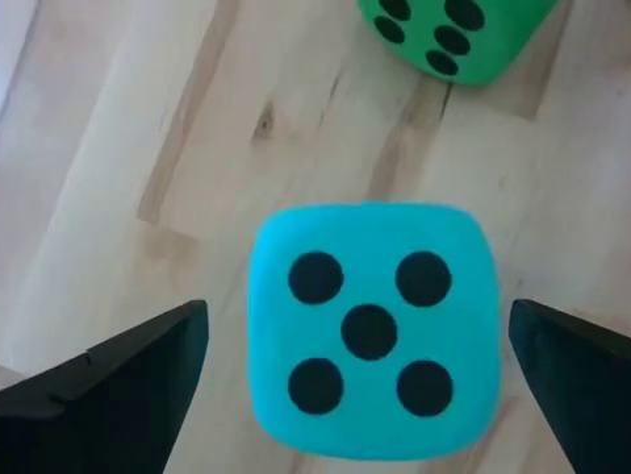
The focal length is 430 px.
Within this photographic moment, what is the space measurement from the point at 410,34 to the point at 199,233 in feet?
0.45

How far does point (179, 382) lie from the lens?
90mm

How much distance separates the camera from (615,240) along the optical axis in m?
0.20

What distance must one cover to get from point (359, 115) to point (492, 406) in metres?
0.15

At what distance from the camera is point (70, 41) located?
0.770 ft

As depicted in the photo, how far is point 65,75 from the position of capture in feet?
0.77

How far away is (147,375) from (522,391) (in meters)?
0.18

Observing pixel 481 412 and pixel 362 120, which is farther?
pixel 362 120

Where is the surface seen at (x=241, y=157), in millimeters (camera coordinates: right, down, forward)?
(-38, -41, 220)

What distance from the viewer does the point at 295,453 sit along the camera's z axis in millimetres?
204

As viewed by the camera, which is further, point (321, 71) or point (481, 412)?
point (321, 71)

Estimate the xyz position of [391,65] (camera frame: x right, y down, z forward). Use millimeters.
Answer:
(39, -88, 217)

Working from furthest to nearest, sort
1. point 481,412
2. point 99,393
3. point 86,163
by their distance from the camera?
point 86,163 → point 481,412 → point 99,393

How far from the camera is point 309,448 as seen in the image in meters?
0.13

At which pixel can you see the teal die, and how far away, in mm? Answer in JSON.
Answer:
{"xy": [371, 331], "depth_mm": 128}

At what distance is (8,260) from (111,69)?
4.54 inches

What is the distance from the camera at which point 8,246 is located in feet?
0.74

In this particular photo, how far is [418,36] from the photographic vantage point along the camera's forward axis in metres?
0.19
